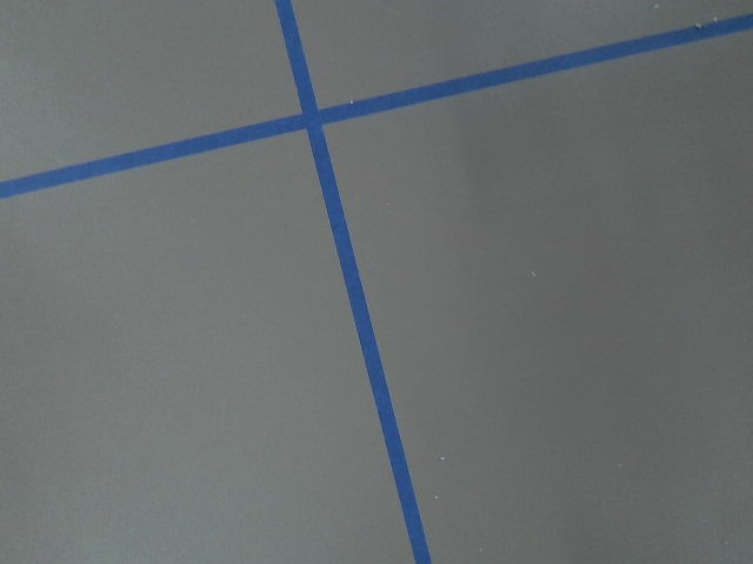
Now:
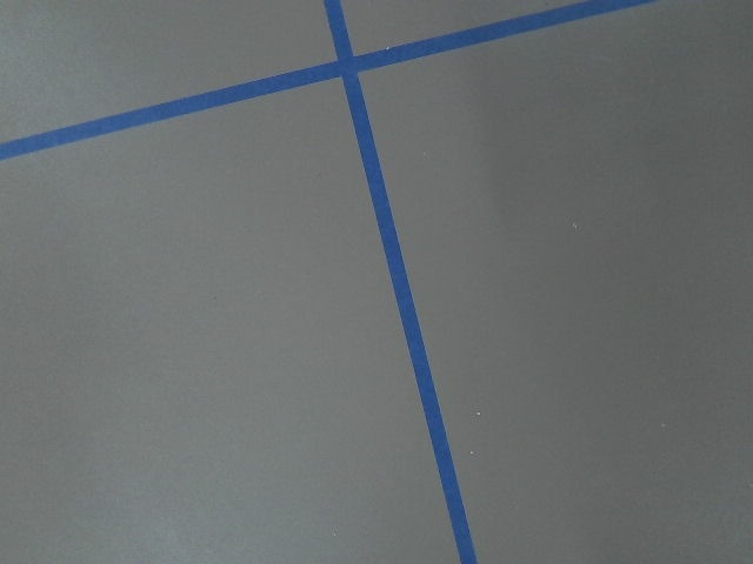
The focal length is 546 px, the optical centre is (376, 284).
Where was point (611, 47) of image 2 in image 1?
[566, 103]
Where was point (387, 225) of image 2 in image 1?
[352, 274]
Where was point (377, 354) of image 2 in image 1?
[342, 402]
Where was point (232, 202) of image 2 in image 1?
[195, 252]
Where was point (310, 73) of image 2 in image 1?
[274, 125]
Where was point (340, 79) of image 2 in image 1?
[304, 131]
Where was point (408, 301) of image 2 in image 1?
[373, 349]
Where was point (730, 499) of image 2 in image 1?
[687, 539]
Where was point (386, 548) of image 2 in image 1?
out of view
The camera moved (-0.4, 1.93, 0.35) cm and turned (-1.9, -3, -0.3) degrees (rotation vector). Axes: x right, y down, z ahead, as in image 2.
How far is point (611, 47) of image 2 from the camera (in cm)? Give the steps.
Same point in image 1: (566, 103)
Lens distortion: small
Without the rotation = (566, 103) rotated by (1.9, 3, 0.3) degrees = (602, 80)
Parallax in y = 80 - 47 = 33 px
Pixels from centre = 80 - 284 = -204 px
Depth = (focal length * move down - pixels from centre * move ahead) / parallax = (546 * 1.93 - (-204) * 0.35) / 33 = (1053.78 - (-71.4)) / 33 = 1125.18 / 33 = 34.1 cm
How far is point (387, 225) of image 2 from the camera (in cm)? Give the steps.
Same point in image 1: (352, 274)
Lens distortion: small
Without the rotation = (352, 274) rotated by (1.9, 3, 0.3) degrees = (381, 256)
Parallax in y = 256 - 225 = 31 px
Pixels from centre = 256 - 284 = -28 px
Depth = (focal length * move down - pixels from centre * move ahead) / parallax = (546 * 1.93 - (-28) * 0.35) / 31 = (1053.78 - (-9.8)) / 31 = 1063.58 / 31 = 34.3 cm
